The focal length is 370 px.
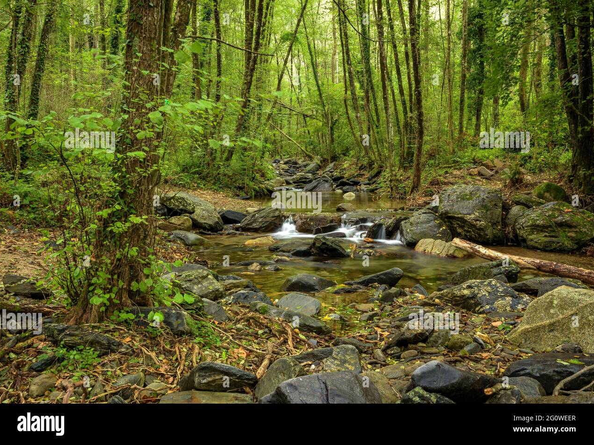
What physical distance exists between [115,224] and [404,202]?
660 inches

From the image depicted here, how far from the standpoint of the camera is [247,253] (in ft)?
37.1

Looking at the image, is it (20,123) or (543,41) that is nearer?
(20,123)

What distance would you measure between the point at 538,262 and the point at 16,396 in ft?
32.6

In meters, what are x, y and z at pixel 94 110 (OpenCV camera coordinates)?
(-1.75, -0.97, 3.23)

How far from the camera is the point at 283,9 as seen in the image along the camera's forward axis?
31.2 m

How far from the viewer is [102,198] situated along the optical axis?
3.74 m

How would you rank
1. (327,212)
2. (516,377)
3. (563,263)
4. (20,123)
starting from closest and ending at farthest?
1. (20,123)
2. (516,377)
3. (563,263)
4. (327,212)

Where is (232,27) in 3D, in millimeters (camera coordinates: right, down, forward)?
(-4547, -13893, 26636)

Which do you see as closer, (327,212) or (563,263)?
(563,263)

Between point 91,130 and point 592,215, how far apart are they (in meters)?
12.5

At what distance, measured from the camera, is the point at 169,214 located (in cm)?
1388

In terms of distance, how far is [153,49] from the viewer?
3912 mm

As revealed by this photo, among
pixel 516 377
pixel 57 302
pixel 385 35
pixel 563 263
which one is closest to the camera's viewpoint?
pixel 516 377

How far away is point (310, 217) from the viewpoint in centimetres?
1528

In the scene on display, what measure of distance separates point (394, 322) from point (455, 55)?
29848mm

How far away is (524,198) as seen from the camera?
12267 millimetres

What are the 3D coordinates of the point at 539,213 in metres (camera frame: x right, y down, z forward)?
(7.14, -0.26, 11.04)

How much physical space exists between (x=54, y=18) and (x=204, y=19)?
35.2 ft

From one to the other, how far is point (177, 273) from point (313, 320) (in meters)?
2.97

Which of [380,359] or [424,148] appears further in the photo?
[424,148]

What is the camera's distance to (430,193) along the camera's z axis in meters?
18.1

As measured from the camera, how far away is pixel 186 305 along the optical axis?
15.7 feet
